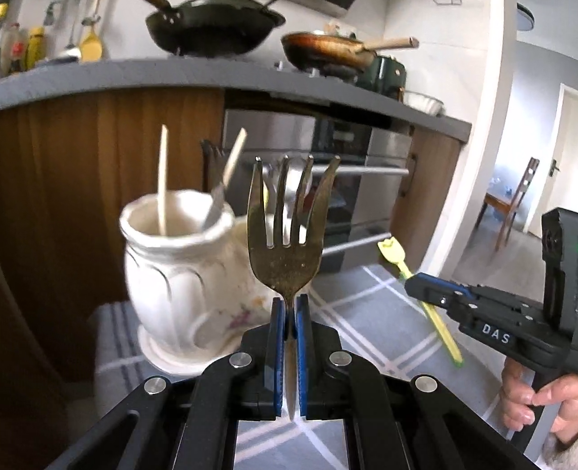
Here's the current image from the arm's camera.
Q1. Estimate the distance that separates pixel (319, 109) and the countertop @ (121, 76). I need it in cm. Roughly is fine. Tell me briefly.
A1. ~47 centimeters

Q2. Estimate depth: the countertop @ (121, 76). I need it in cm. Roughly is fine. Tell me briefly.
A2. I'd say 29 centimeters.

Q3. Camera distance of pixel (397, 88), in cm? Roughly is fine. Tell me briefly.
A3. Maybe 110 centimeters.

